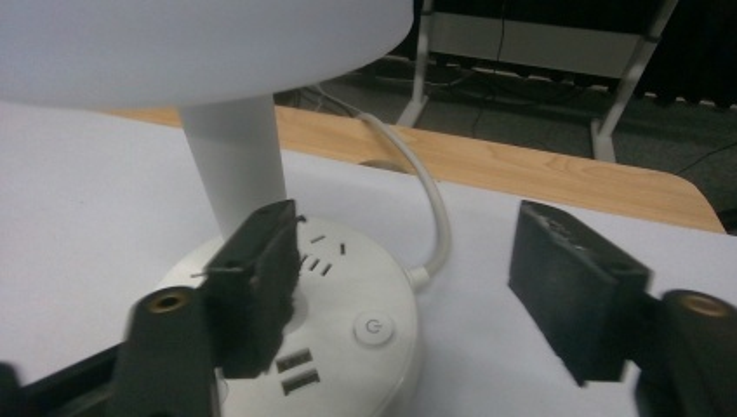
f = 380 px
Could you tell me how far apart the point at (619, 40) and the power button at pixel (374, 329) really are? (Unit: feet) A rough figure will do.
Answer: The actual distance between the point at (619, 40) and the power button at pixel (374, 329) is close to 5 feet.
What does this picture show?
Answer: A robot gripper's two dark fingers are held open over a table, near a white lamp with power sockets in its base.
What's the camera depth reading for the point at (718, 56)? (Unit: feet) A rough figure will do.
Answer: The estimated depth of the point at (718, 56) from the camera is 5 feet.
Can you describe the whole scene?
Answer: A white lamp with a wide shade and a round base stands on a table that has a white surface and a light wood edge. Two dark gripper fingers reach in from the bottom left and right, and a pale cable runs from the base over the table's edge. Behind the table are a grey floor, pale metal legs and something dark.
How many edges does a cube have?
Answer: Twelve
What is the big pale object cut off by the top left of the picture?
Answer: A lampshade
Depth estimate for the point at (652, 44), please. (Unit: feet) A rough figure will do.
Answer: Along the camera's viewing axis, the point at (652, 44) is 4 feet out.
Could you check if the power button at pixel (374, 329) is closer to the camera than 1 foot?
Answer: yes
